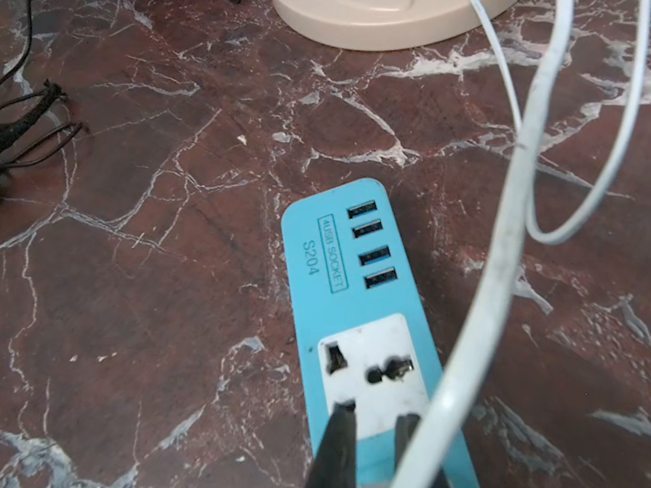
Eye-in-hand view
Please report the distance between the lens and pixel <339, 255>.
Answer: approximately 0.174 m
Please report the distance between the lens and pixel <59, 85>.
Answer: approximately 0.328 m
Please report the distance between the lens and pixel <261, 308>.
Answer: approximately 0.211 m
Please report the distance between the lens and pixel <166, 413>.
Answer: approximately 0.203 m
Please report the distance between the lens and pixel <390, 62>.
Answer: approximately 0.260 m
